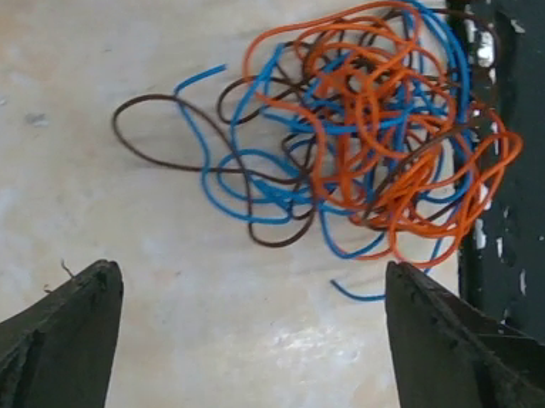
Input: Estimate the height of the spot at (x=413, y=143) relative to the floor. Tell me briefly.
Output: Its height is 15 mm.
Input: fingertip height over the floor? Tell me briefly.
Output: I'd estimate 104 mm.
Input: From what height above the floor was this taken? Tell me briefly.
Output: The camera is at 247 mm.
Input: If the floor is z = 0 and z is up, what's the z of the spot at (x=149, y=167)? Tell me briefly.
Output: Its height is 0 mm.
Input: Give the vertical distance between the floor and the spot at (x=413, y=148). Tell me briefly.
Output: It's 16 mm up.
